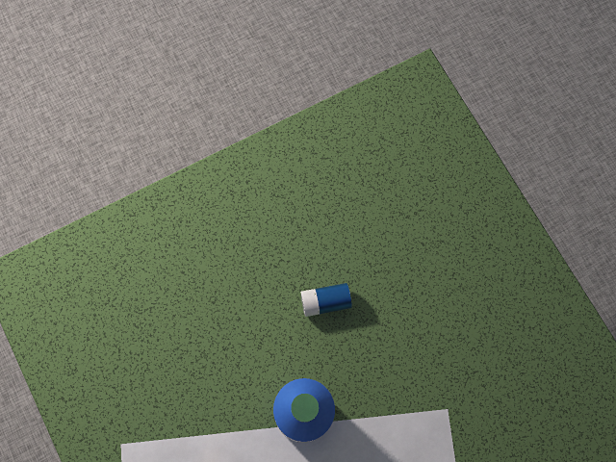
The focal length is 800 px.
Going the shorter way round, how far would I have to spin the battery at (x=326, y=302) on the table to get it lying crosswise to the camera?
11°
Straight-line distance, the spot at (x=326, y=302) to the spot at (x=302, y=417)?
19 centimeters
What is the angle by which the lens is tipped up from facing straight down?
15°
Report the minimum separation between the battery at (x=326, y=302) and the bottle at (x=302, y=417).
9 centimeters
